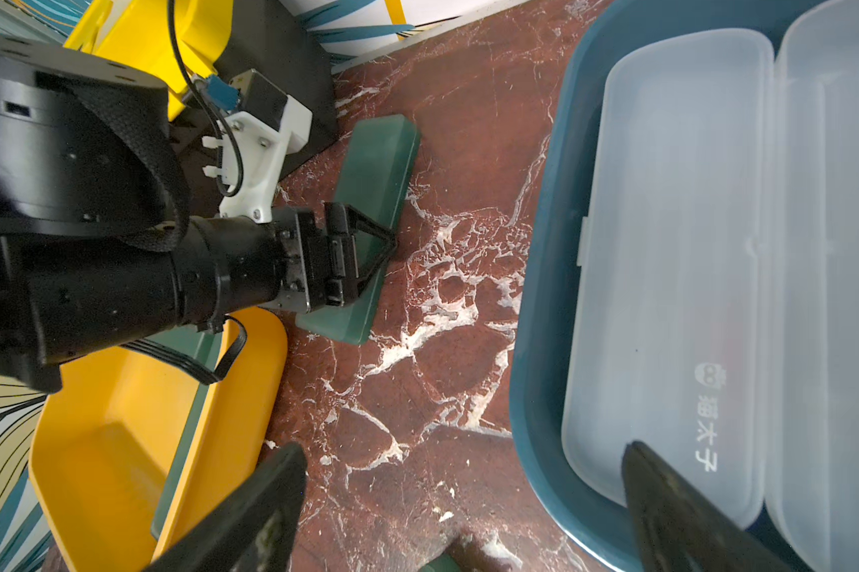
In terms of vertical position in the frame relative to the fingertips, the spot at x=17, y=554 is further down.
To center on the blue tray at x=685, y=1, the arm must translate right.
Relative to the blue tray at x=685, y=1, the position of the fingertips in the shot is lower.
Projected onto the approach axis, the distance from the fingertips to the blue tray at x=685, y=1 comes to 146 mm.
